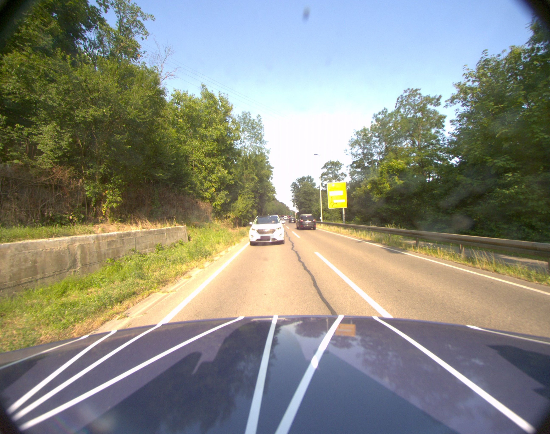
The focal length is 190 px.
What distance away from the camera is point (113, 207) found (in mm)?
7986

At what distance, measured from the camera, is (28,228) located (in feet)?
17.8

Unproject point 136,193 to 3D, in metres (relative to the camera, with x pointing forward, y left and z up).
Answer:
(8.92, 6.44, 1.19)

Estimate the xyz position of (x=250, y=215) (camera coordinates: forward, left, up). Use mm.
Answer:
(25914, 3477, 541)

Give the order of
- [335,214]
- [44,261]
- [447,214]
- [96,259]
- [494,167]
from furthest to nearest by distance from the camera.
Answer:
[335,214] > [447,214] > [494,167] > [96,259] > [44,261]

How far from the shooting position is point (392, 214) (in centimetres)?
1587

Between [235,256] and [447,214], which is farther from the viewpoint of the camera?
[447,214]

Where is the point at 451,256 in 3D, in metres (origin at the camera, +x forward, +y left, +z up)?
(6.43, -5.84, -1.26)

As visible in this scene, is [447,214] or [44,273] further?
[447,214]

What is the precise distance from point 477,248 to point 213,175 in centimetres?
1832

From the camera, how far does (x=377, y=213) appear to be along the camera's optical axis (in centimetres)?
1800

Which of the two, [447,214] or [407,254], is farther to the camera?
[447,214]

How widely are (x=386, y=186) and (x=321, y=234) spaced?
21.1ft

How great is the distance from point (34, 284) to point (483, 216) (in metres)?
15.5

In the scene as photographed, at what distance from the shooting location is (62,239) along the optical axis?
459 cm

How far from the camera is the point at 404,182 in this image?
14.2 metres

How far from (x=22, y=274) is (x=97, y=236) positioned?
251 centimetres

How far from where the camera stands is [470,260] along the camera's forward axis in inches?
261

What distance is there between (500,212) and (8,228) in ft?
53.1

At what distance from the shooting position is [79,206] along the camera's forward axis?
6.75 meters

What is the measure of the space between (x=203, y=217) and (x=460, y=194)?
622 inches

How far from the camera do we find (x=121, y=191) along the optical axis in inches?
300

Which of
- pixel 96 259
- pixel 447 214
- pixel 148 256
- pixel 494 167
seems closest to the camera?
pixel 96 259
